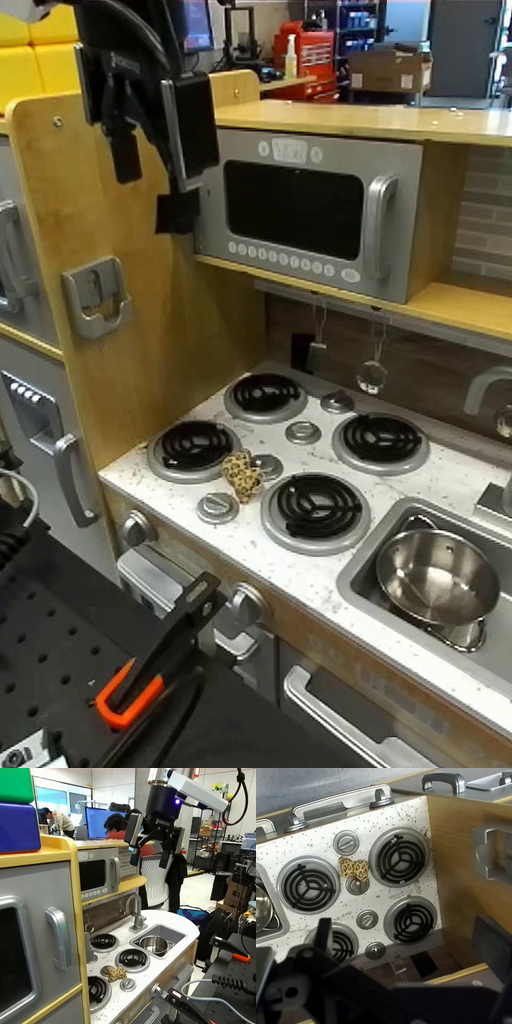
The photo places the knob at (356, 888) at a depth of 56.8cm.
The distance between the lens and the wooden panel at (509, 905) is 41.3cm.
The spot at pixel (454, 862) lies at roughly 51.3cm from the camera.
The straight-line distance between the stove at (350, 906) and the spot at pixel (368, 793) is 26.8cm.
